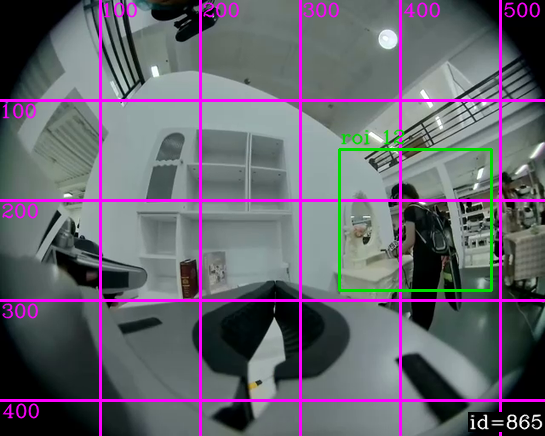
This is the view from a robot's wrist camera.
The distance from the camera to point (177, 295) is 61 centimeters.
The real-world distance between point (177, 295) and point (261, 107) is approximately 200 centimeters.
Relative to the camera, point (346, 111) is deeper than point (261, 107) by 250 centimeters.
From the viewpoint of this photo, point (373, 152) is 369 centimeters away.
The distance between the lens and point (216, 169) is 82 centimeters.
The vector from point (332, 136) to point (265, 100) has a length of 106 centimeters.
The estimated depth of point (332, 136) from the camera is 160 centimeters.
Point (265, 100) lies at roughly 135 centimeters from the camera.
